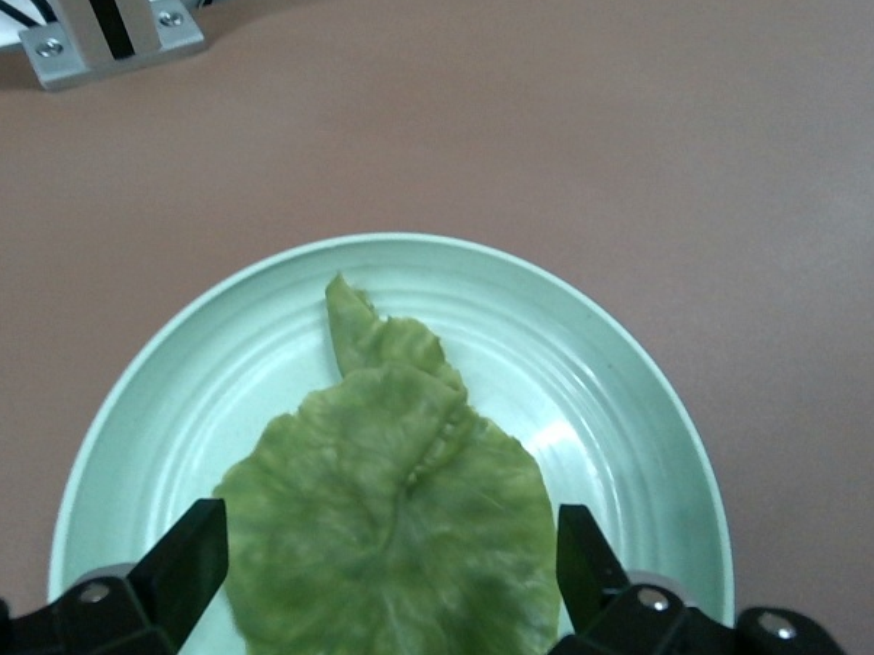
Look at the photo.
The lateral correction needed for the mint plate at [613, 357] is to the right.
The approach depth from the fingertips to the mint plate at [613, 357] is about 46 millimeters.
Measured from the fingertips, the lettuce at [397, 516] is 13 millimeters away.
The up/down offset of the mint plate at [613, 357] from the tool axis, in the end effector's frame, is 44 millimeters up.
